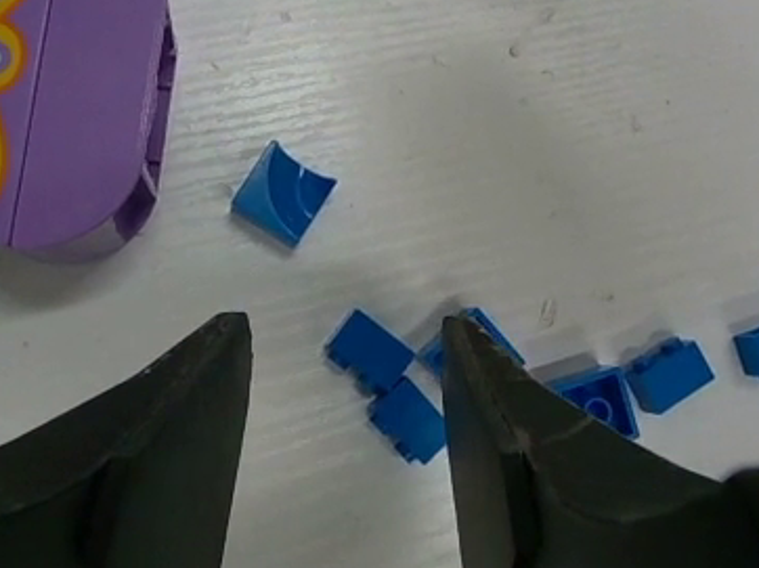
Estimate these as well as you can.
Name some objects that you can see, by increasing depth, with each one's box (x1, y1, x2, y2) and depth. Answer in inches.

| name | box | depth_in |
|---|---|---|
| blue toy brick | [369, 377, 444, 463] | 6.6 |
| blue toy brick | [231, 140, 338, 247] | 6.6 |
| blue toy brick | [325, 310, 413, 394] | 6.6 |
| blue toy brick | [627, 337, 715, 415] | 7.0 |

